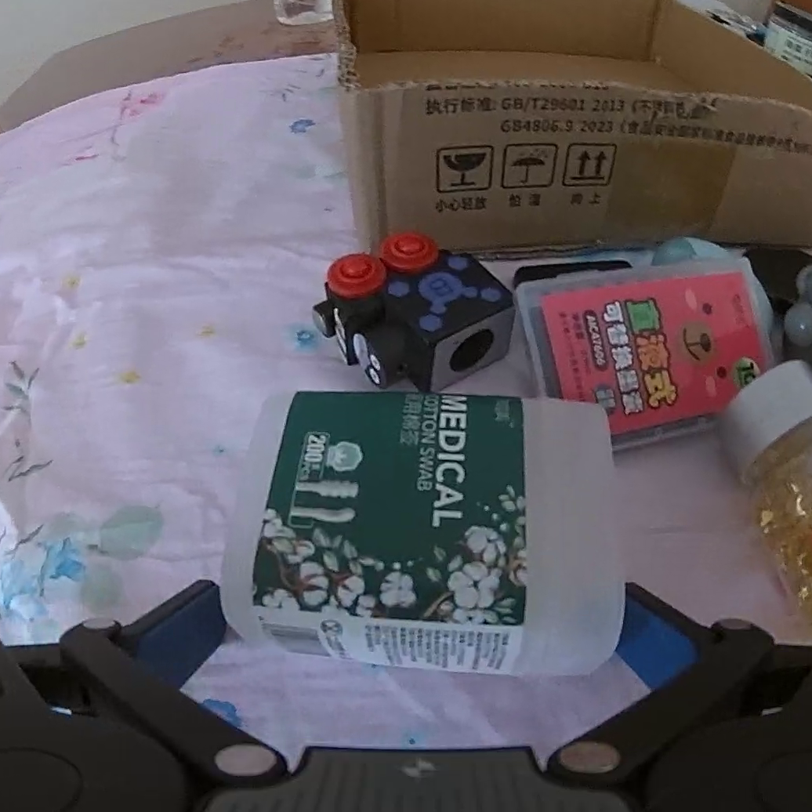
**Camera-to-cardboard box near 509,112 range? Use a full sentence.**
The distance from the camera to the cardboard box near 509,112 is 0.169 m.

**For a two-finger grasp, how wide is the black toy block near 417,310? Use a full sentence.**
The width of the black toy block near 417,310 is 0.054 m.

